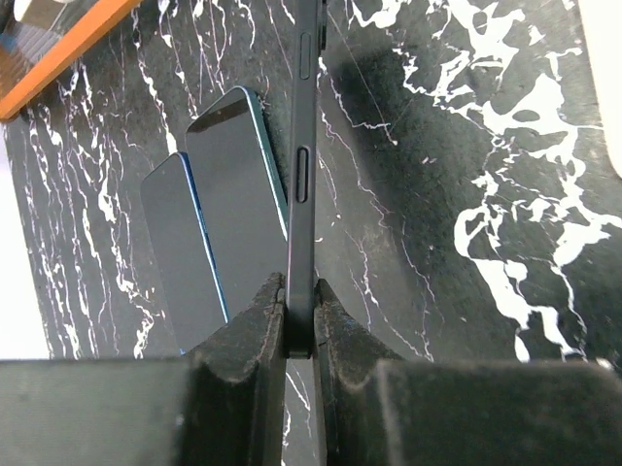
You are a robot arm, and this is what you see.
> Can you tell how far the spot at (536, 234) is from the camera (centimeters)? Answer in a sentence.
From the lens, the spot at (536, 234) is about 16.0 centimeters away.
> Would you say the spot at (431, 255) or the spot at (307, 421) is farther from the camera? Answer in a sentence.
Checking the spot at (431, 255) against the spot at (307, 421), the farther from the camera turns out to be the spot at (307, 421).
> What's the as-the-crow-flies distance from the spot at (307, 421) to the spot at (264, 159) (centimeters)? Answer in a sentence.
The spot at (307, 421) and the spot at (264, 159) sit about 15.4 centimeters from each other.
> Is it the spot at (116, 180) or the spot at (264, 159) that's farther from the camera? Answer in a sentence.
Between the spot at (116, 180) and the spot at (264, 159), the greater distance from the camera belongs to the spot at (116, 180).
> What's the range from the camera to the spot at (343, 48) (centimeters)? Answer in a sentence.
Seen from the camera, the spot at (343, 48) lies at a depth of 21.0 centimeters.
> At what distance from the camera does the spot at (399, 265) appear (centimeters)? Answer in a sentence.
The spot at (399, 265) has a depth from the camera of 19.8 centimeters.
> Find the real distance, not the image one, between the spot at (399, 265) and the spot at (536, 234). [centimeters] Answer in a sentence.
In the real scene, the spot at (399, 265) and the spot at (536, 234) are separated by 6.0 centimeters, point to point.
